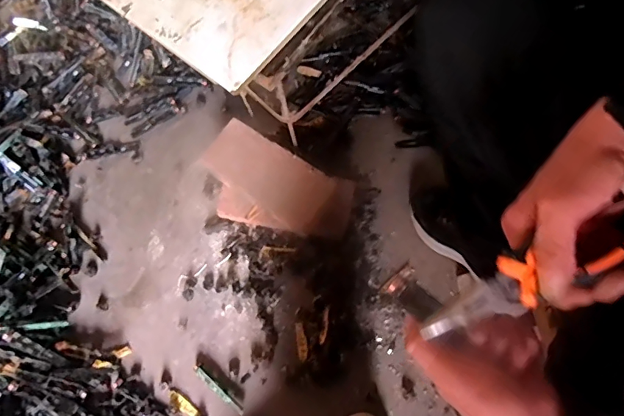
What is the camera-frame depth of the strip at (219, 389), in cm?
74.4
